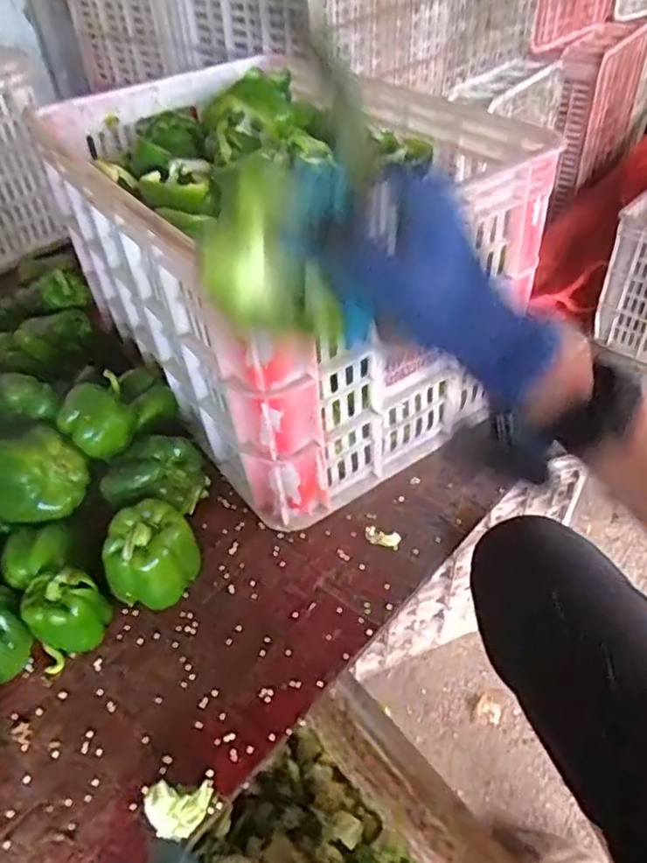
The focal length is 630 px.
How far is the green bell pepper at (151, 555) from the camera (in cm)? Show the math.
Edges: (152, 498), (153, 611)
Actual size ~ 10.2 cm
Size in the image = sqrt((153 - 152)**2 + (611 - 498)**2) = 113 px
Distance = focal length * actual size / size in the image = 630 * 10.2 / 113 = 56.9 cm
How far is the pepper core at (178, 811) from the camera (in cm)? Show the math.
Edges: (143, 810), (213, 810)
Actual size ~ 5.0 cm
Size in the image = 213 - 143 = 70 px
Distance = focal length * actual size / size in the image = 630 * 5.0 / 70 = 45.0 cm
